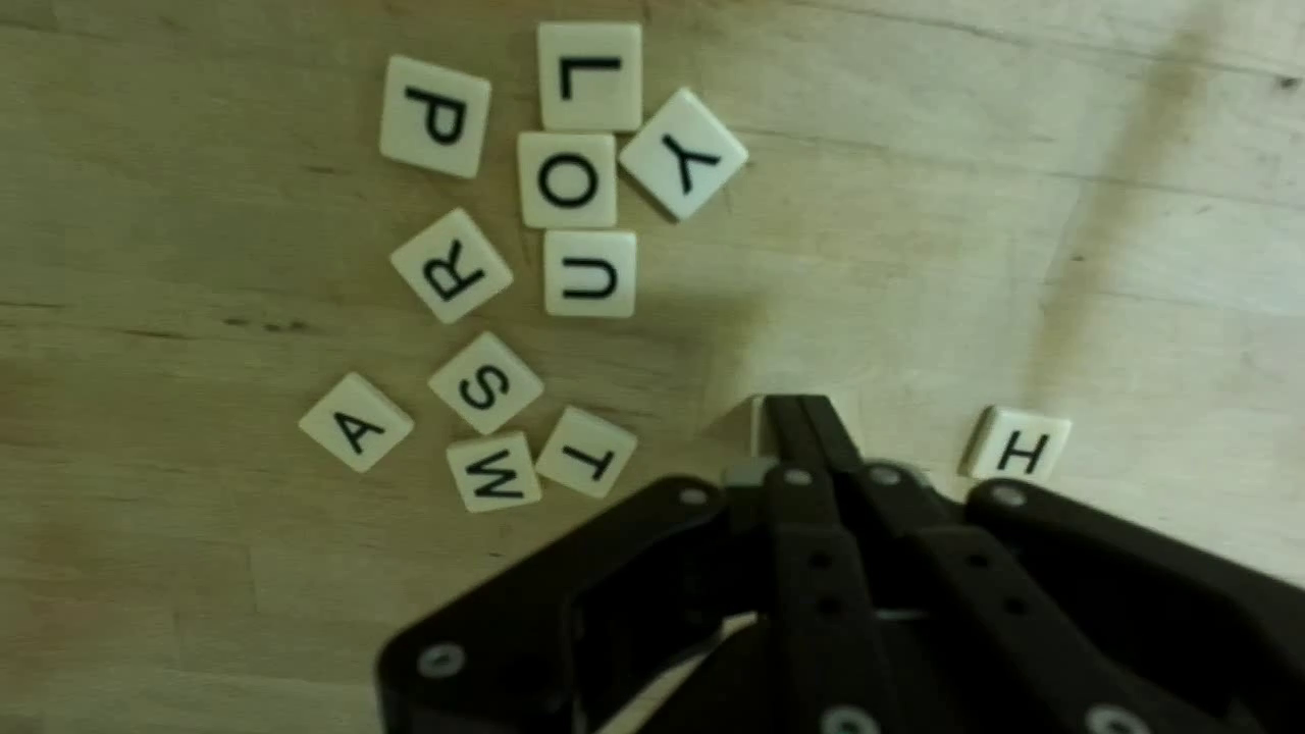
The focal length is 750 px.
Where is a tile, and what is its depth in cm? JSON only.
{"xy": [686, 154], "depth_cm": 14.4}
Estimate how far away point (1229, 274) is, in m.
0.161
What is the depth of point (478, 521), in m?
0.187
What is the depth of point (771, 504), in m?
0.118
